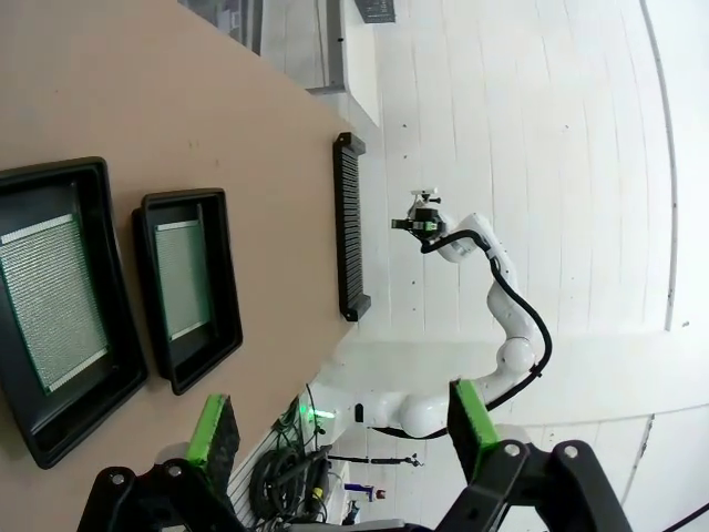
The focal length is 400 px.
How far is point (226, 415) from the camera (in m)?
0.127
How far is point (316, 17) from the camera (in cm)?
213.0
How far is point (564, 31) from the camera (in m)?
1.792
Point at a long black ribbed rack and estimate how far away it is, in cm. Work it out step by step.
Pixel: (348, 146)
Edges: (348, 133), (355, 320)
Size in pixels = sqrt((355 - 348)^2 + (320 - 133)^2) = 187 px
Real size ≈ 47.4 cm
Depth = focal length * real size / size in pixels = 400 * 47.4 / 187 = 101.4 cm
